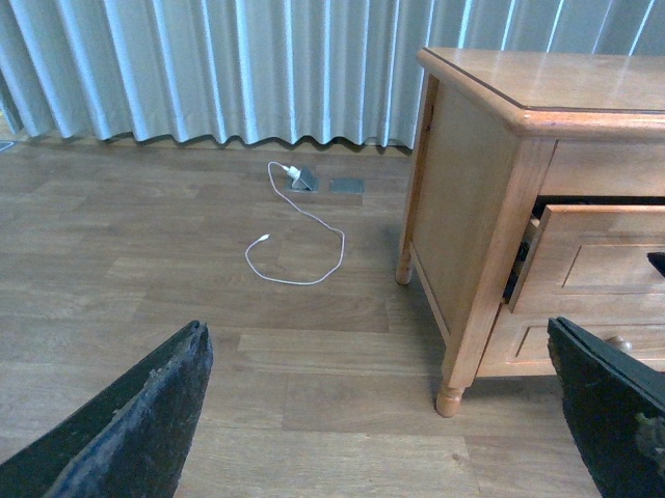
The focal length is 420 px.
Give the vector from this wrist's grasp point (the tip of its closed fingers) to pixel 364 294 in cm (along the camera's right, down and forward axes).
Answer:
(6.5, 7.0, 87.7)

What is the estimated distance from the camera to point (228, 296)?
96.0 centimetres

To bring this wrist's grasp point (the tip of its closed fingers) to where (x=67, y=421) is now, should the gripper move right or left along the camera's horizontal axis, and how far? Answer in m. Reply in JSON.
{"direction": "left", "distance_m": 0.052}

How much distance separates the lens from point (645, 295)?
0.539 m

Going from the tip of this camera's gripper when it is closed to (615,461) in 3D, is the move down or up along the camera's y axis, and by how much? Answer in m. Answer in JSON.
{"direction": "down", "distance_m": 0.018}

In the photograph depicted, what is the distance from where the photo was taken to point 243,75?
159.1 centimetres

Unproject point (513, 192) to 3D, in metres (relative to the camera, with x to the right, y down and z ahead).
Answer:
(0.195, -0.068, 0.444)

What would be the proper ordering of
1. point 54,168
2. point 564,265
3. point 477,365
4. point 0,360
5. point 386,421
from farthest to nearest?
point 54,168 → point 0,360 → point 386,421 → point 477,365 → point 564,265

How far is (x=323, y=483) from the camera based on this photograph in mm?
602

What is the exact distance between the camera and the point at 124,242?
114.3 centimetres

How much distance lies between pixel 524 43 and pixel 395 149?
643 mm

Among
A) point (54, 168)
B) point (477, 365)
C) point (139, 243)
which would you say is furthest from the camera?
point (54, 168)

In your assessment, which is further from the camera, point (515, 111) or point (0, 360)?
point (0, 360)

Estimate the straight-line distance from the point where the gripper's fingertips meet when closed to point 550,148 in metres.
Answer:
0.398

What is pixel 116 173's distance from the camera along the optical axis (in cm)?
155.0

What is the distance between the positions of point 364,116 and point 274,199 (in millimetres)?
641

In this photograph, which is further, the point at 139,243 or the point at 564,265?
the point at 139,243

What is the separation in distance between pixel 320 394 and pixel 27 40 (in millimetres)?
1691

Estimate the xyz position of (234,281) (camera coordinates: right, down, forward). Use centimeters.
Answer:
(-23.9, 6.4, 100.5)

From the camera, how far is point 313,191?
4.800 feet

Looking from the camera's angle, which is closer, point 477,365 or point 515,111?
point 515,111

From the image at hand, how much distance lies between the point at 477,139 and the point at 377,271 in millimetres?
575

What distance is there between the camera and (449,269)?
2.150 feet

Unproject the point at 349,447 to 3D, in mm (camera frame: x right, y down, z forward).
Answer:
(27, 304, 651)

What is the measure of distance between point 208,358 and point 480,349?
1.827 feet

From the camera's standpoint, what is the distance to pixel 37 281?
988 mm

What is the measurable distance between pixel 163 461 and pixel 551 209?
1.546 feet
